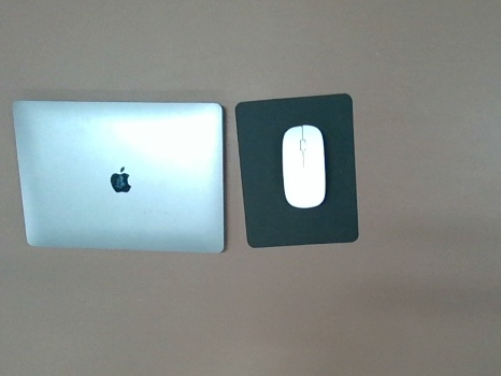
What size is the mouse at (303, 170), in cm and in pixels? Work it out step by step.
Real size: about 11.3 cm
Endpoints: (301, 126), (305, 207)
Size in the image = sqrt((305 - 301)^2 + (207 - 126)^2) = 81 px
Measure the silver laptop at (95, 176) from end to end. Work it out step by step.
Real size: about 30.5 cm
Endpoints: (21, 175), (223, 178)
Size in the image = sqrt((223 - 21)^2 + (178 - 175)^2) = 202 px
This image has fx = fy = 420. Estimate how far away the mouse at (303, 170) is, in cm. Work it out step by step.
Distance = focal length * real size / size in the image = 420 * 11.3 / 81 = 58.6 cm
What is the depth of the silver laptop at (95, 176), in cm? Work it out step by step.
Distance = focal length * real size / size in the image = 420 * 30.5 / 202 = 63.4 cm
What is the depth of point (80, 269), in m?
0.641
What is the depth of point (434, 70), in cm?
56.4
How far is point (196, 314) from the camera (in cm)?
64.7
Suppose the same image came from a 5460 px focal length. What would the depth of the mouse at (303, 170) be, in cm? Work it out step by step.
Distance = focal length * real size / size in the image = 5460 * 11.3 / 81 = 761.7 cm
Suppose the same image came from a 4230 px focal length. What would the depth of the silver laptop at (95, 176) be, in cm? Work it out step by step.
Distance = focal length * real size / size in the image = 4230 * 30.5 / 202 = 638.7 cm
